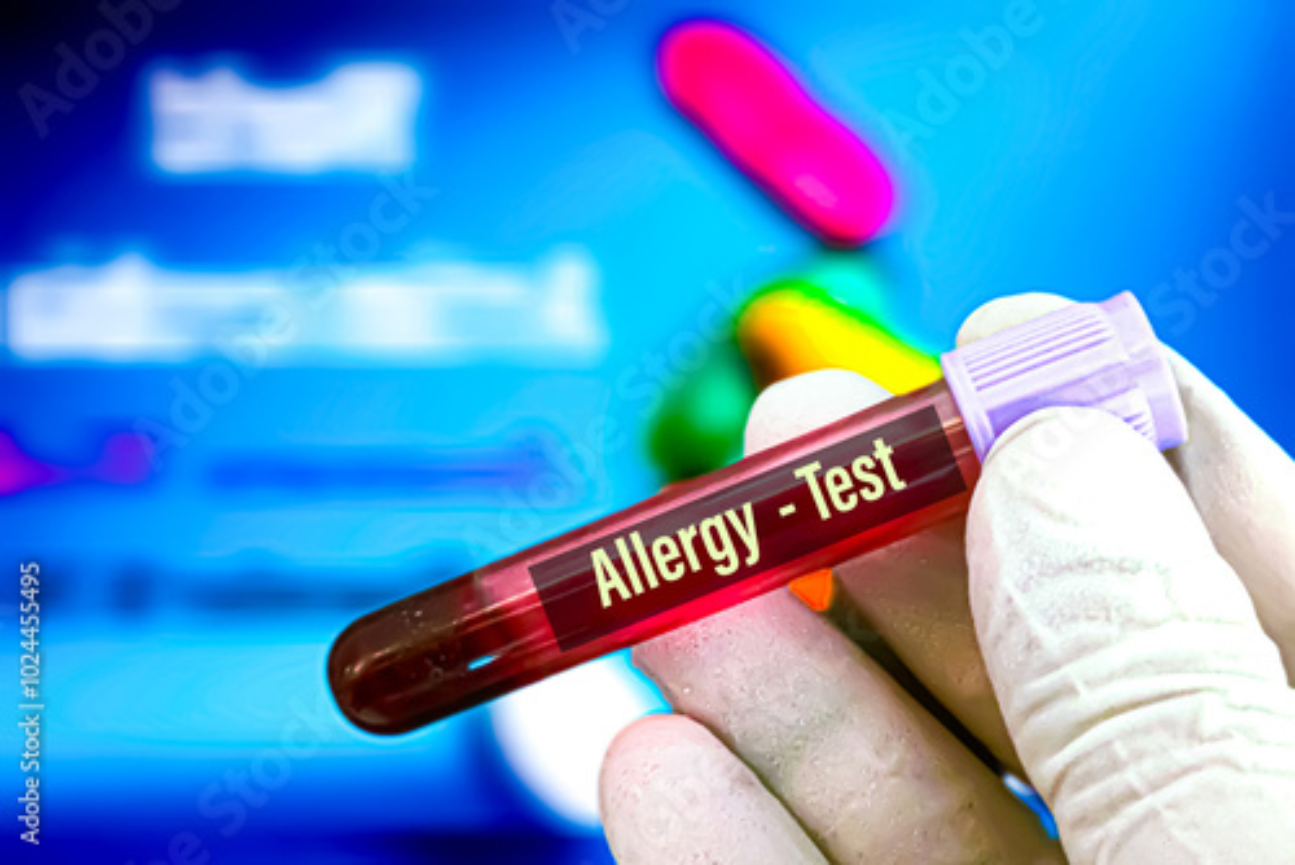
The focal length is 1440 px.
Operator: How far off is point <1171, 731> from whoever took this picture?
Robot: The camera is 12 centimetres from point <1171, 731>.
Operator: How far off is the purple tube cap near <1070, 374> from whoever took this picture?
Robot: The camera is 13 centimetres from the purple tube cap near <1070, 374>.
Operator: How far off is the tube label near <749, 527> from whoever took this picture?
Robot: The camera is 13 centimetres from the tube label near <749, 527>.
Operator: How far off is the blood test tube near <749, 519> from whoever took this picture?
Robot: The camera is 13 centimetres from the blood test tube near <749, 519>.
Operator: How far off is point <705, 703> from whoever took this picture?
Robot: The camera is 14 centimetres from point <705, 703>.
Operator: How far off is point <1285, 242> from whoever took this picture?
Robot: The camera is 19 centimetres from point <1285, 242>.
